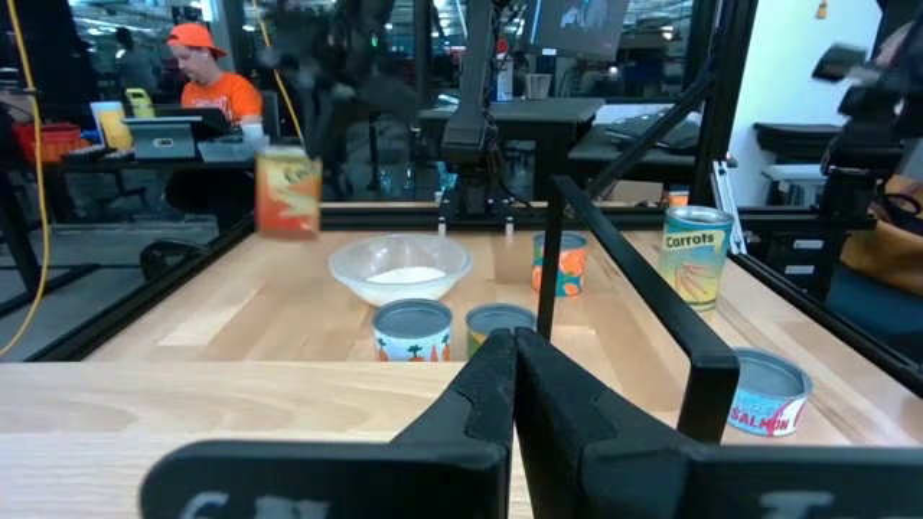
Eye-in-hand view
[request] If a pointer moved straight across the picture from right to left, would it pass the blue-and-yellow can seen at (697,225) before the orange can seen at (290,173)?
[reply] yes
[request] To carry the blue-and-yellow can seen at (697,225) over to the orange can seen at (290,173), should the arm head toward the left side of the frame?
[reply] yes
